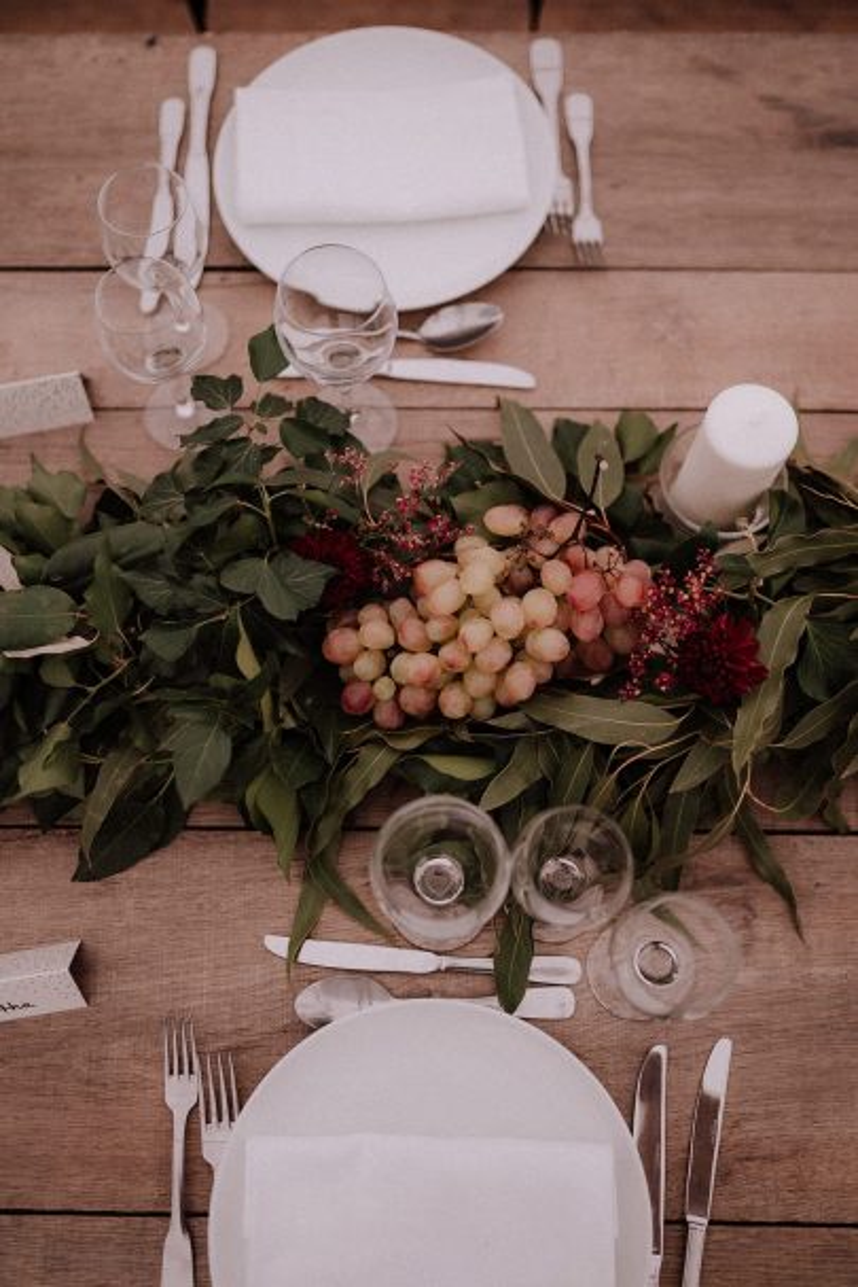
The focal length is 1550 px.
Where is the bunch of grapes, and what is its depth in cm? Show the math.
Location: (492, 624)
Edge pixels: (344, 679), (645, 565)
Size in the image = √((645 - 344)² + (679 - 565)²) = 322 px
True size ≈ 20.4 cm
Depth = focal length · true size / size in the image = 1550 · 20.4 / 322 = 98.2 cm
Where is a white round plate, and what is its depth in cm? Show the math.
Location: (401, 244)
Edge pixels: (270, 66), (515, 257)
Size in the image = √((515 - 270)² + (257 - 66)²) = 311 px
True size ≈ 23.6 cm
Depth = focal length · true size / size in the image = 1550 · 23.6 / 311 = 117.6 cm
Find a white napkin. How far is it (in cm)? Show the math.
Location: (378, 153)
Edge pixels: (236, 160), (524, 147)
Size in the image = √((524 - 236)² + (160 - 147)²) = 288 px
True size ≈ 21.8 cm
Depth = focal length · true size / size in the image = 1550 · 21.8 / 288 = 117.3 cm
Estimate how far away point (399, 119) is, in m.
1.18
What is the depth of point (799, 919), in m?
1.04
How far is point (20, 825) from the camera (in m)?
1.06
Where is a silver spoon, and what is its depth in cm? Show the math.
Location: (373, 993)
Edge pixels: (295, 999), (573, 1003)
Size in the image = √((573 - 295)² + (1003 - 999)²) = 278 px
True size ≈ 18.2 cm
Depth = focal length · true size / size in the image = 1550 · 18.2 / 278 = 101.5 cm
